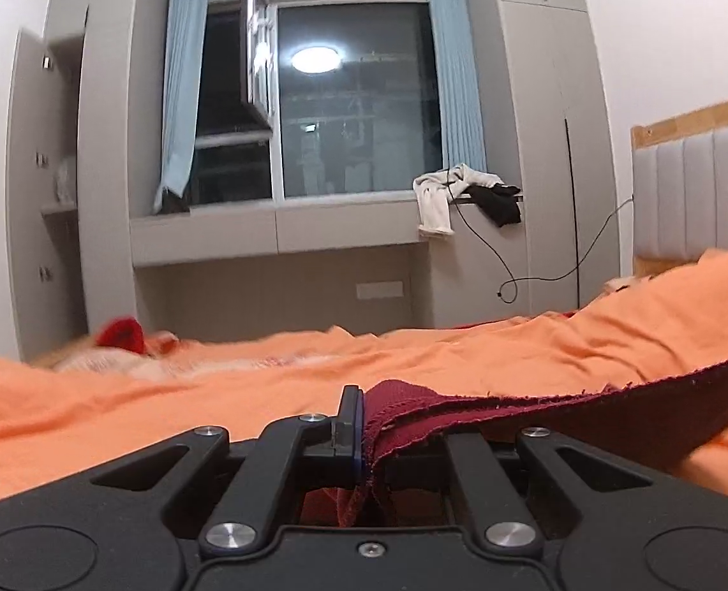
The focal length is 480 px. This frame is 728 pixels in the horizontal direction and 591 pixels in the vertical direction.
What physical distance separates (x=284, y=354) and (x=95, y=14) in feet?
6.78

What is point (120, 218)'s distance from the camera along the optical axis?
78.32 inches

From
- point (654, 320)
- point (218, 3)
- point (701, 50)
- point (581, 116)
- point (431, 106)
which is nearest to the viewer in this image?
point (654, 320)

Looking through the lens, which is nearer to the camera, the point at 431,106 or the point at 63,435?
the point at 63,435

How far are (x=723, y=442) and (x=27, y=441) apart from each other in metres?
0.89

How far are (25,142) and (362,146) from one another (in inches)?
78.39

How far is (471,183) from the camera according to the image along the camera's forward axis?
2.20 metres

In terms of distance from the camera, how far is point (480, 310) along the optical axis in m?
2.16

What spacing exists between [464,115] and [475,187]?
62.7 cm

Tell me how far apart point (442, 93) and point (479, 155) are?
16.39 inches

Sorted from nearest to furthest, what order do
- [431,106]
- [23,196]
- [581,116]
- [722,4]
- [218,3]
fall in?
1. [722,4]
2. [23,196]
3. [581,116]
4. [218,3]
5. [431,106]

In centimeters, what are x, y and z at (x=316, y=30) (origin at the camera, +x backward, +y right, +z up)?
(-276.1, -32.0, 172.7)

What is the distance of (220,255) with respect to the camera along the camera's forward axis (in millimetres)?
2072

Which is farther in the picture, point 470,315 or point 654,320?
point 470,315

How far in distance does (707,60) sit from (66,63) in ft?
10.44

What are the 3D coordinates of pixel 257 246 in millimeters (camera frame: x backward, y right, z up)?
(-2079, -475, 217)

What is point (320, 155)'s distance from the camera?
2867 mm

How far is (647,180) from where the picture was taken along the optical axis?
1.56m

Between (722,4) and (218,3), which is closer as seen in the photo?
(722,4)

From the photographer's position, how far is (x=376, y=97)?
288.8cm

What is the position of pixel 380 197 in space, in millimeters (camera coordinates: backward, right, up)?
(-2273, 79, 472)

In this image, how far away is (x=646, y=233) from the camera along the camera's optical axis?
1.60m

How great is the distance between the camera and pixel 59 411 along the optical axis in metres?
0.61
